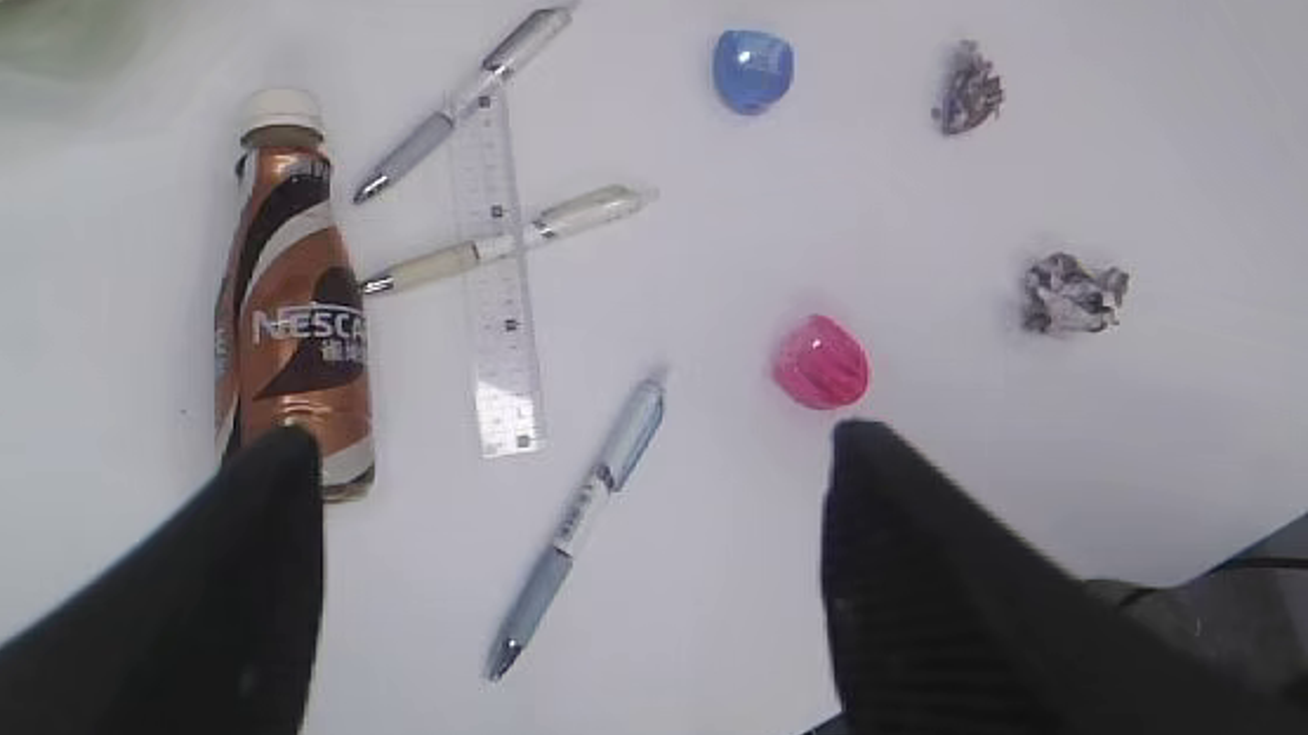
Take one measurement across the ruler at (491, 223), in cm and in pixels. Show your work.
True size ≈ 15.6 cm
Endpoints: (480, 99), (513, 453)
Apparent size = sqrt((513 - 480)^2 + (453 - 99)^2) = 356 px
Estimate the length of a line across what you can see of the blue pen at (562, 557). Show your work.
True size ≈ 13.9 cm
Endpoints: (495, 679), (661, 380)
Apparent size = sqrt((661 - 495)^2 + (679 - 380)^2) = 342 px
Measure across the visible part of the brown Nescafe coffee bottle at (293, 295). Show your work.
True size ≈ 5.1 cm
Endpoints: (221, 297), (360, 294)
Apparent size = sqrt((360 - 221)^2 + (297 - 294)^2) = 139 px
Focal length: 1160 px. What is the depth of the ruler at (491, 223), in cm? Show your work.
Distance = focal length * true size / apparent size = 1160 * 15.6 / 356 = 50.8 cm
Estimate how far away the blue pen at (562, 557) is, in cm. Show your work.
Distance = focal length * true size / apparent size = 1160 * 13.9 / 342 = 47.1 cm
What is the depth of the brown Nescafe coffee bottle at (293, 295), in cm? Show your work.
Distance = focal length * true size / apparent size = 1160 * 5.1 / 139 = 42.6 cm
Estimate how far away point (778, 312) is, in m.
0.540
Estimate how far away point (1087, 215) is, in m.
0.604
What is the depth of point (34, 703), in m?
0.071
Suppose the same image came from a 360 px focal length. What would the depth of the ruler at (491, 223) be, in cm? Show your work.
Distance = focal length * true size / apparent size = 360 * 15.6 / 356 = 15.8 cm
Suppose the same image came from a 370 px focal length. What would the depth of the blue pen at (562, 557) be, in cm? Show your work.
Distance = focal length * true size / apparent size = 370 * 13.9 / 342 = 15.0 cm
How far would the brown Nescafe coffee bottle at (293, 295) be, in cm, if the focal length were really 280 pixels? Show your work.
Distance = focal length * true size / apparent size = 280 * 5.1 / 139 = 10.3 cm
